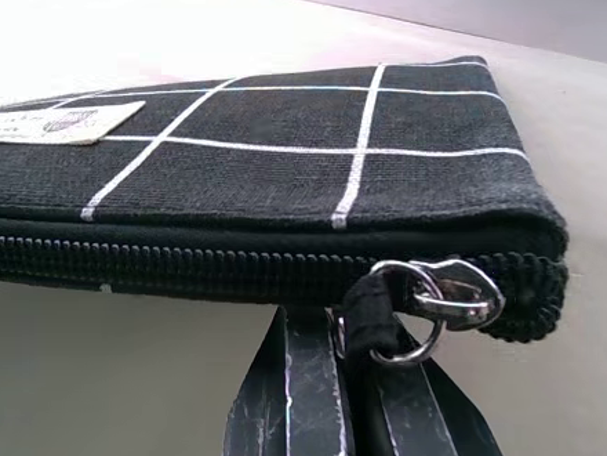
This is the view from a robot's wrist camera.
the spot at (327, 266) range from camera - 8 centimetres
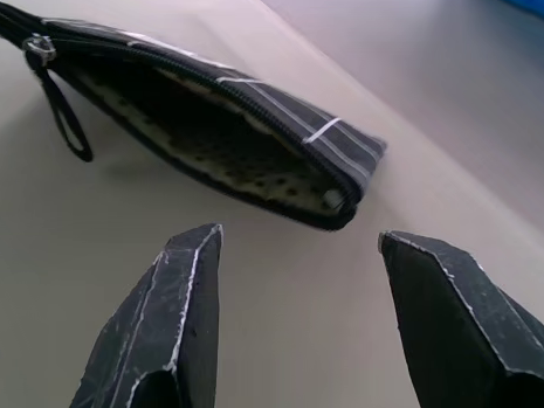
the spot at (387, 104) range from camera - 29 centimetres
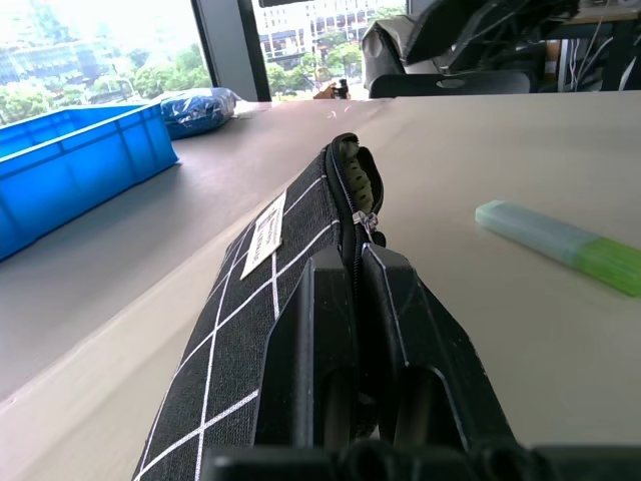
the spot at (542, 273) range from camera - 22 centimetres
